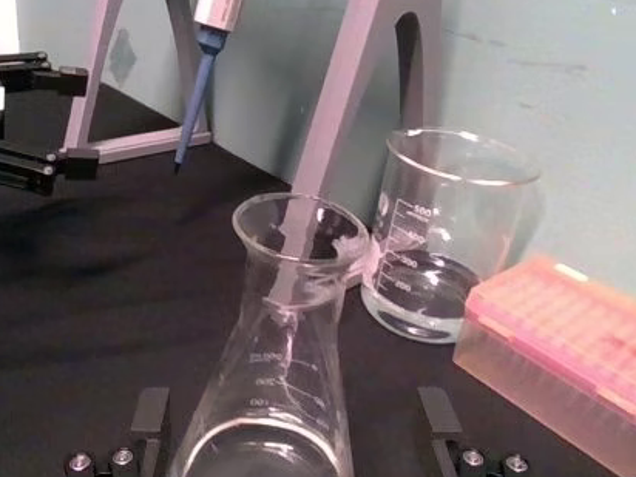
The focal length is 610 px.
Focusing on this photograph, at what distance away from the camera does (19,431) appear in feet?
0.941

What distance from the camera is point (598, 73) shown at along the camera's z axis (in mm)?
380

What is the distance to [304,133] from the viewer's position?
1.877 ft

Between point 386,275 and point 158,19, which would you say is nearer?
point 386,275

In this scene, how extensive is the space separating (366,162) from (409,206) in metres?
0.167

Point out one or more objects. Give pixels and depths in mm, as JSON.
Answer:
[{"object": "flask", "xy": [260, 439], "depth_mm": 224}]

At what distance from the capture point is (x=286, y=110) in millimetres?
583

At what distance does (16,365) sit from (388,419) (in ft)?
0.678

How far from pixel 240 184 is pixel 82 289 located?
221mm

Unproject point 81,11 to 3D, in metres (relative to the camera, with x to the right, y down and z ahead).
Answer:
(-0.336, -0.323, 0.823)

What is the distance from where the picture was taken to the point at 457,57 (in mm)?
443

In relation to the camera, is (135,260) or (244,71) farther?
(244,71)

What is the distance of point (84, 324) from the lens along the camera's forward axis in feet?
1.191

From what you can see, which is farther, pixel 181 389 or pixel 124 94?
pixel 124 94

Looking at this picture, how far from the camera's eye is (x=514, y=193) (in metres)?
0.360

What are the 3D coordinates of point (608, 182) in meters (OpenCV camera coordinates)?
(0.181, -0.035, 0.393)

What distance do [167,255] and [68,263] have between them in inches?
2.78

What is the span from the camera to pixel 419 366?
1.259 feet
